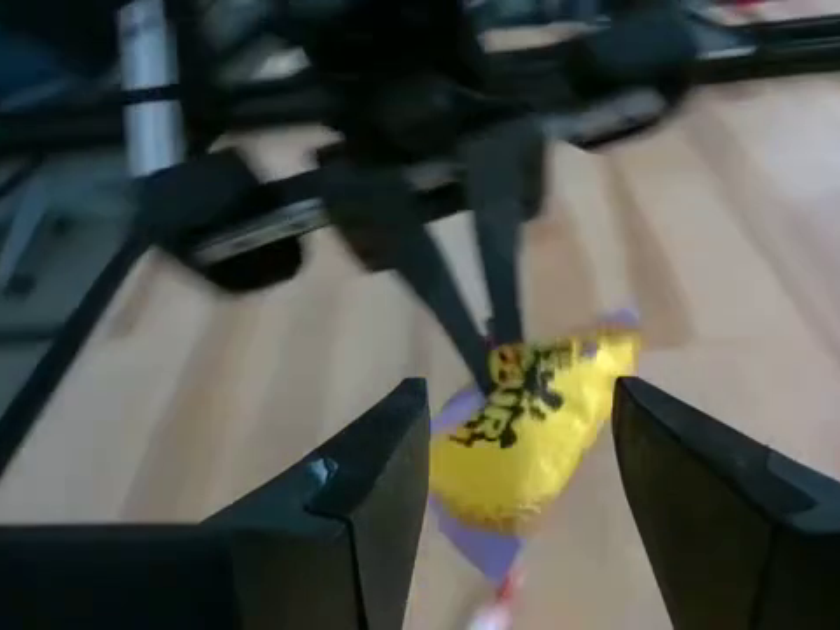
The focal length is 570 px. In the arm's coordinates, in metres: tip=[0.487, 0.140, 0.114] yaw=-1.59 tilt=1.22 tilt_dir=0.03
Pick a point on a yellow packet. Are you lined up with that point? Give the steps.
Yellow packet: at (506, 461)
Where the gripper would land if it went straight down: (545, 510)
Error right in the image ≈ -0.009 m
Error up in the image ≈ 0.012 m
Image right, in the arm's axes = (cos(yaw), sin(yaw)) = (cos(-1.59), sin(-1.59)) = (-0.019, -1.000)
Image up, in the arm's axes = (-sin(yaw), cos(yaw)) = (1.000, -0.019)
Move = error right × image right + error up × image up = -0.009 × (-0.019, -1.000) + 0.012 × (1.000, -0.019) = (0.012, 0.009) m
Goal = tip + move = (0.487, 0.140) + (0.012, 0.009) = (0.499, 0.149) m
Length of the move = √(0.012² + 0.009²) = 0.015 m
Lined up (within 0.02 m)? 0.015 < 0.02, so yes
